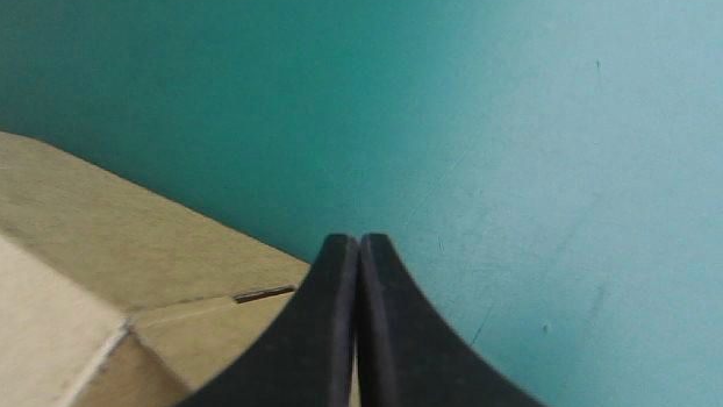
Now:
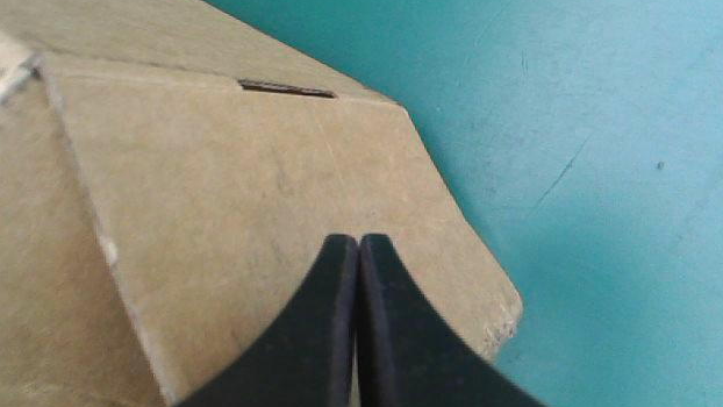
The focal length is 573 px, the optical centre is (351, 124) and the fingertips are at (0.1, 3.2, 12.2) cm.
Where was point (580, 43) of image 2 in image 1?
[480, 230]
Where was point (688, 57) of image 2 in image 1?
[557, 241]
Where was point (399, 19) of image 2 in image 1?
[343, 207]
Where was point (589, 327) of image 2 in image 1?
out of view
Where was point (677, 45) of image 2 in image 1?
[548, 232]
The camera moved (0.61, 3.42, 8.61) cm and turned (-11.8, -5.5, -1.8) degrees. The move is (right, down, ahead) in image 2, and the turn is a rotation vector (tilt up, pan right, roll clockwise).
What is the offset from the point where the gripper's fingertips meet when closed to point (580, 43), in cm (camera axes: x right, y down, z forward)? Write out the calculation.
Same point in image 1: (480, 230)
Lens distortion: small
With the camera's turn undone = (480, 230) rotated by (11.8, 5.5, 1.8) degrees = (535, 117)
Disparity in y = 117 − 43 = 74 px
Pixels from centre = 117 − 124 = -7 px
Depth = (focal length × move down − pixels from centre × move ahead) ÷ disparity = (573 × 3.42 − (-7) × 8.61) ÷ 74 = (1959.66 − (-60.27)) ÷ 74 = 2019.93 ÷ 74 = 27.3 cm
Right of the camera = (x − centre x) × depth ÷ focal length = (580 − 351) × 27.3 ÷ 573 = 10.9 cm
Down from the camera = (y − centre y) × depth ÷ focal length = (43 − 124) × 27.3 ÷ 573 = -3.9 cm
From the fingertips = (right, down, depth) − fingertips = (10.9, -3.9, 27.3) − (0.1, 3.2, 12.2) = (10.8, -7.1, 15.1) cm
Between the fingers? no
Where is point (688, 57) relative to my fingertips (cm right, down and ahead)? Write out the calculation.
Same point in image 1: (557, 241)
Lens distortion: small
With the camera's turn undone = (557, 241) rotated by (11.8, 5.5, 1.8) degrees = (614, 131)
Disparity in x = 614 − 688 = -74 px
Pixels from centre = 614 − 351 = 263 px
Depth = (focal length × move right − pixels from centre × move ahead) ÷ disparity = (573 × 0.61 − 263 × 8.61) ÷ (-74) = (349.53 − 2264.43) ÷ (-74) = -1914.9 ÷ (-74) = 25.9 cm
Right of the camera ≈ 15.1 cm
Down from the camera ≈ -3.0 cm
From the fingertips = (right, down, depth) − fingertips = (15.1, -3.0, 25.9) − (0.1, 3.2, 12.2) = (15.0, -6.2, 13.7) cm
Between the fingers? no
